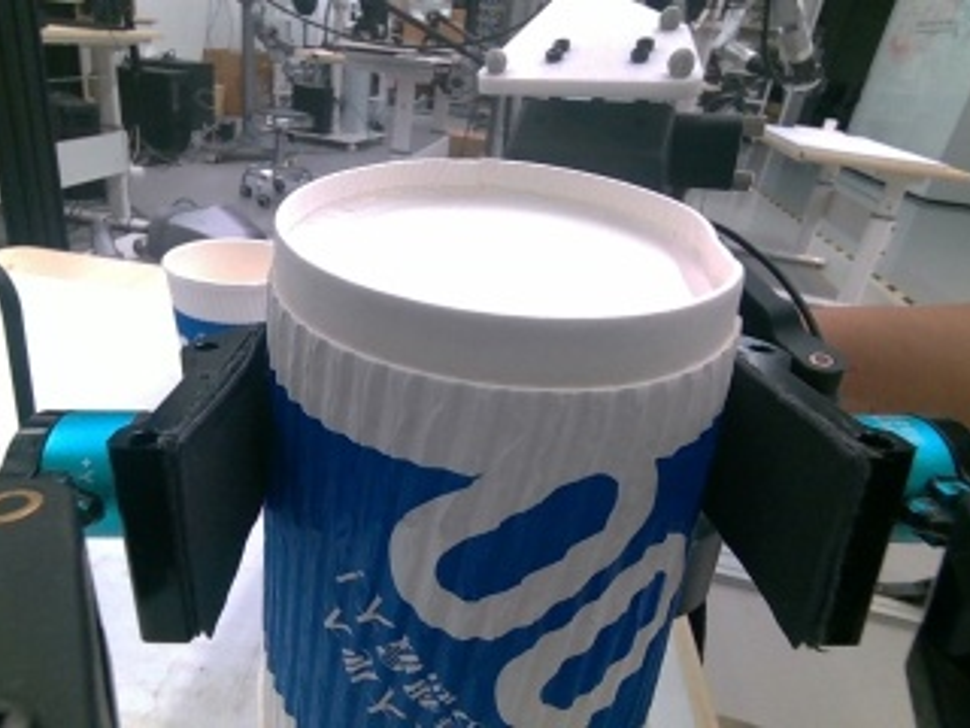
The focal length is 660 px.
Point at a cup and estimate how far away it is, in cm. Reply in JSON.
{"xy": [501, 301], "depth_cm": 6.7}
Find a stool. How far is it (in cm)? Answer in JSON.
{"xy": [274, 174], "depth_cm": 334.3}
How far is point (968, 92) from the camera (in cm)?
360.0
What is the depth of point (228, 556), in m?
0.082
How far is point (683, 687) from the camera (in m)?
0.255
